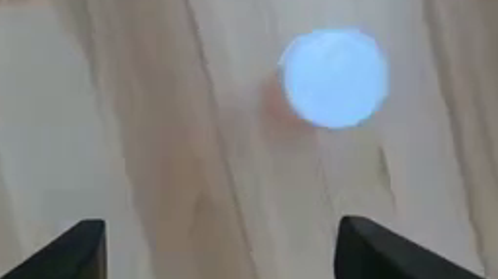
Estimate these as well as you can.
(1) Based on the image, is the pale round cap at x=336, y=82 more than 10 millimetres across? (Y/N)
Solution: Y
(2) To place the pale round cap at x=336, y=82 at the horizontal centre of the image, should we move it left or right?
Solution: left
